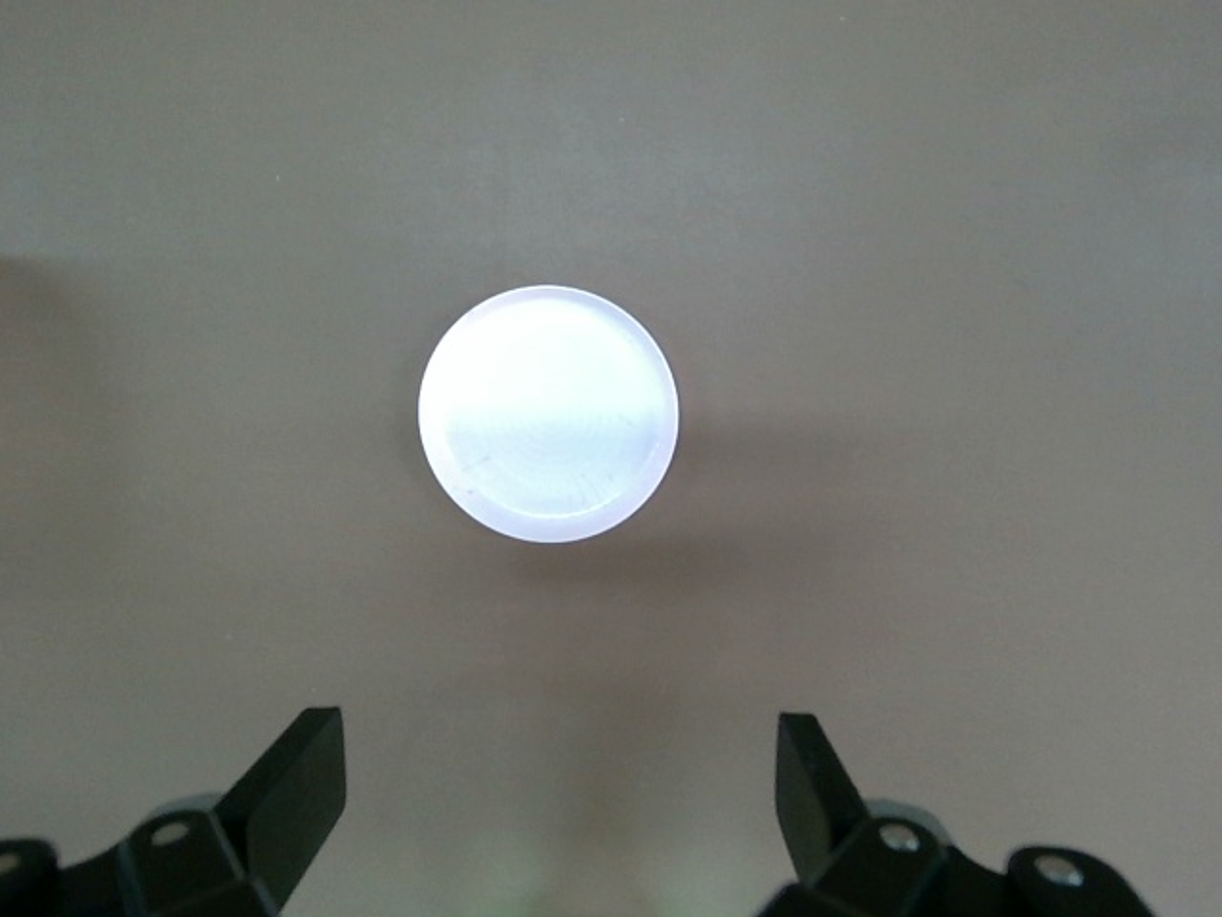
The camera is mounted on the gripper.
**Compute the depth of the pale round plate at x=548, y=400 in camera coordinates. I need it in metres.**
0.535

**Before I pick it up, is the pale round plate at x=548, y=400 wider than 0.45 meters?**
nope

